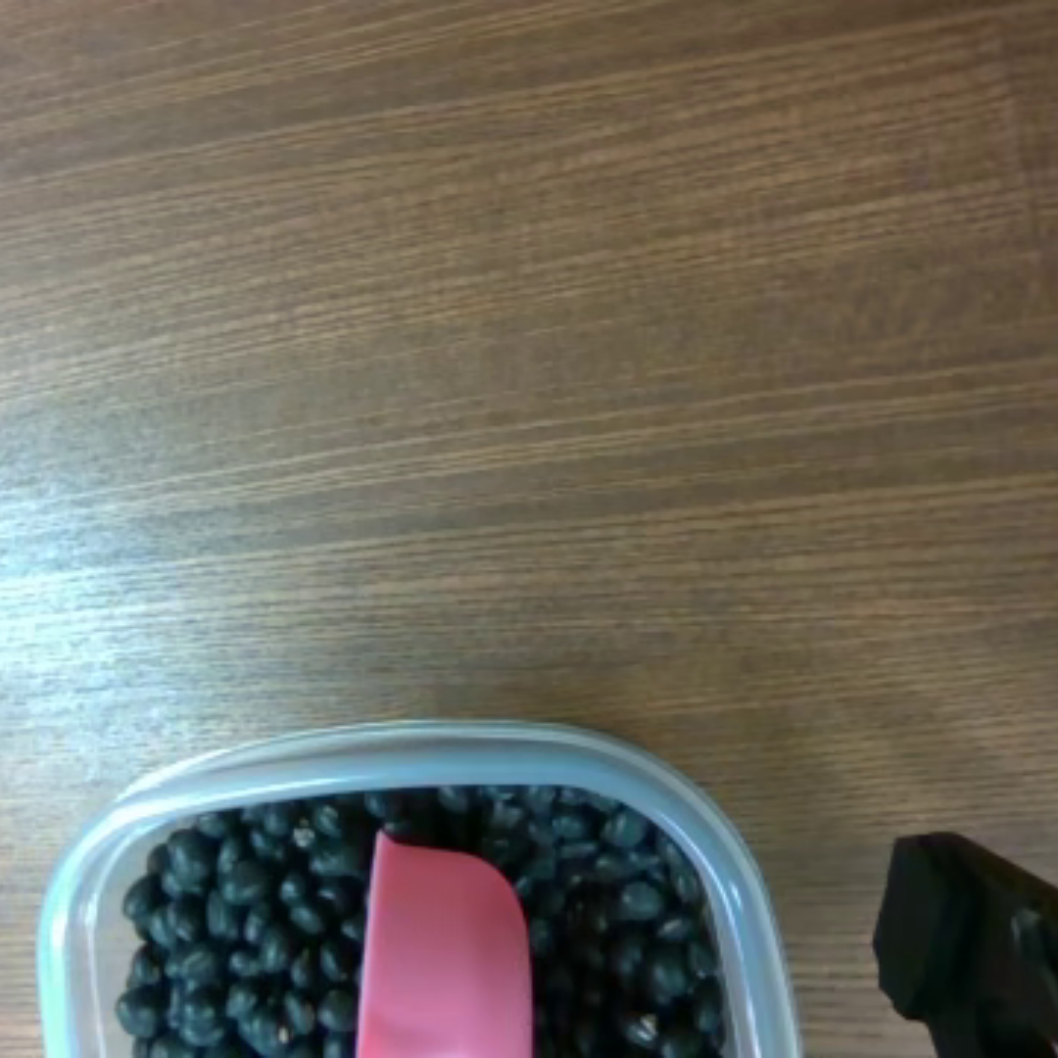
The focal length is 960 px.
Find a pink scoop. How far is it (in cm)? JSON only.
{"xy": [448, 938], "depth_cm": 19.4}
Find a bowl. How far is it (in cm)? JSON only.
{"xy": [395, 753], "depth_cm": 19.9}
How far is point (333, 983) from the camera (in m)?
0.208
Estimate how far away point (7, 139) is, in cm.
31.1
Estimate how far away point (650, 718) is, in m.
0.253
